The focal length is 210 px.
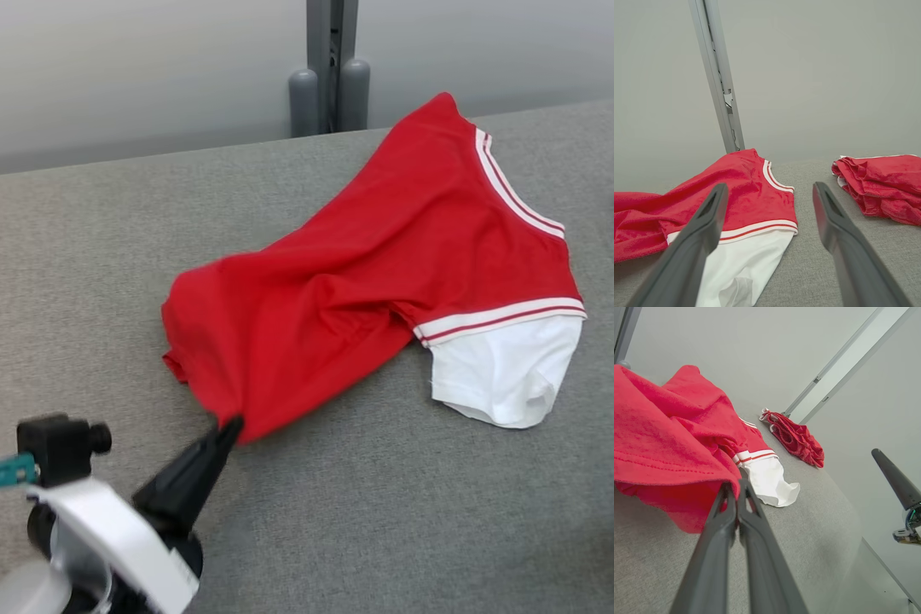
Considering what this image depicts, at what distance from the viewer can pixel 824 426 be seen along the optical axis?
3.974 ft

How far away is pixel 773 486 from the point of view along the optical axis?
321mm

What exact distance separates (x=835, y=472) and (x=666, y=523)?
115.6cm

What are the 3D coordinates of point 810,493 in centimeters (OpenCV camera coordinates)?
(8.2, 6.4, 43.2)

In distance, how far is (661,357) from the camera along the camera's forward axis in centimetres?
61.1

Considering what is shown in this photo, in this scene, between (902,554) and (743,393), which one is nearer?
(743,393)

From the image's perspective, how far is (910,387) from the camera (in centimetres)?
100.3

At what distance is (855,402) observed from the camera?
3.672ft

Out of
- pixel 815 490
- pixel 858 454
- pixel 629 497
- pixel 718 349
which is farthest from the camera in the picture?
pixel 858 454

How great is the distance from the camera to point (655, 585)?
147 mm

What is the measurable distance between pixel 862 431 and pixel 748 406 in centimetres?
77.0

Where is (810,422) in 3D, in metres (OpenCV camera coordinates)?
(0.237, -0.217, 1.241)

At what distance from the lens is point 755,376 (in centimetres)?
93.6

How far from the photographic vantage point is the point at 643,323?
1.656 ft

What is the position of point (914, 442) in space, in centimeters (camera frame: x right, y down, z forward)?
(67.4, -8.4, 105.0)

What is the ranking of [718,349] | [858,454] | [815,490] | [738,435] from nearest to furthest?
1. [738,435]
2. [815,490]
3. [718,349]
4. [858,454]

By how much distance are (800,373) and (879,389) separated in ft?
1.255

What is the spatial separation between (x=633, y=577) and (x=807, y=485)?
0.356 metres

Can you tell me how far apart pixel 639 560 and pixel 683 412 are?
15.8 cm

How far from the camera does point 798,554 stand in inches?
11.44

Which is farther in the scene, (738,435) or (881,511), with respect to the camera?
(881,511)

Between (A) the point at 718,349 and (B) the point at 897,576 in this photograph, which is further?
(B) the point at 897,576

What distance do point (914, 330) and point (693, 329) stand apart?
0.933m
